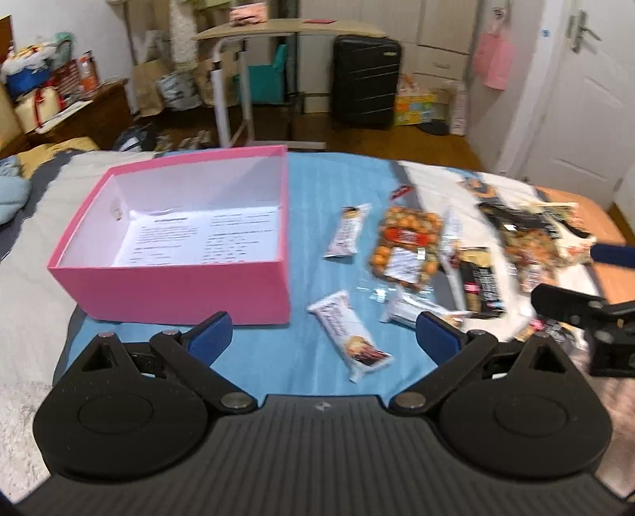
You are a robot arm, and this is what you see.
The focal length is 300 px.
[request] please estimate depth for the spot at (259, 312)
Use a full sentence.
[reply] Looking through the camera, the spot at (259, 312) is about 29.8 cm away.
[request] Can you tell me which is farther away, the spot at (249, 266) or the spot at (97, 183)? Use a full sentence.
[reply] In this photo, of the spot at (249, 266) and the spot at (97, 183), the more distant one is the spot at (97, 183).
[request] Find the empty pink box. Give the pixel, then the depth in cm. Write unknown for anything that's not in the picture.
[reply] (179, 290), 26.1 cm
